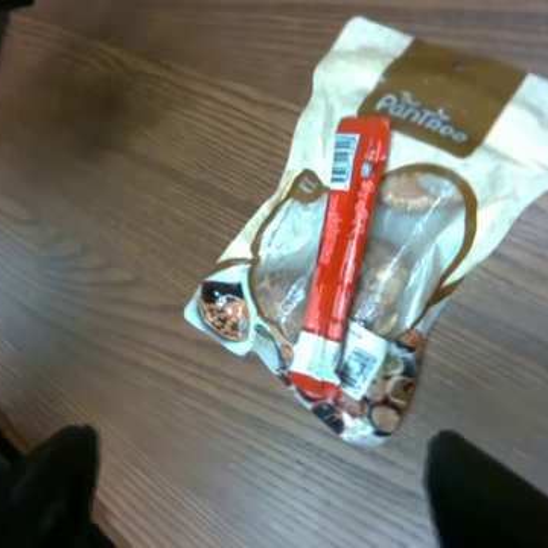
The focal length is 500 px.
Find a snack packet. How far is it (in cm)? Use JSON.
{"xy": [493, 128], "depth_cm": 25.9}
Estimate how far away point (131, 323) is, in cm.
39.4
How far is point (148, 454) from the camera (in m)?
0.384
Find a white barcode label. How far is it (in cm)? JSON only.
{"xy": [346, 143], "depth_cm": 28.0}
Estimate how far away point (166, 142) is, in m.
0.380
